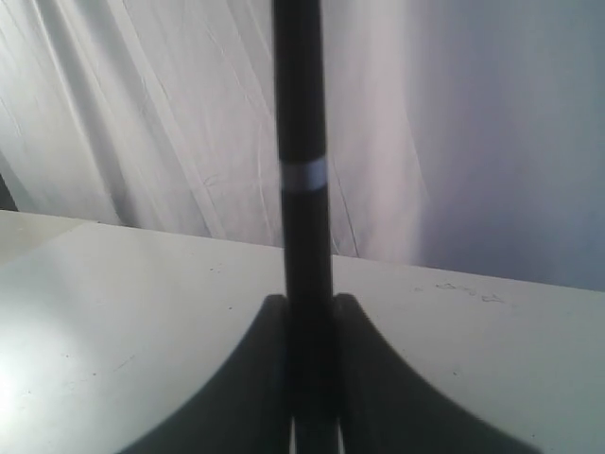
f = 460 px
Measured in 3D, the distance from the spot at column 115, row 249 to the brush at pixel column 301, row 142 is 964 mm.
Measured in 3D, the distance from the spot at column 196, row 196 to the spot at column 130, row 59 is 315 mm.
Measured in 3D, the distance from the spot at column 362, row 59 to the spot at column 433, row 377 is 368 mm.
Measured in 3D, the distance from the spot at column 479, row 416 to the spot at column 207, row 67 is 672 mm.
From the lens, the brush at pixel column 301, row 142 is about 89 mm away.
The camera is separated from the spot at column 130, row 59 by 968 mm.
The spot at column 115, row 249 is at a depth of 968 mm.
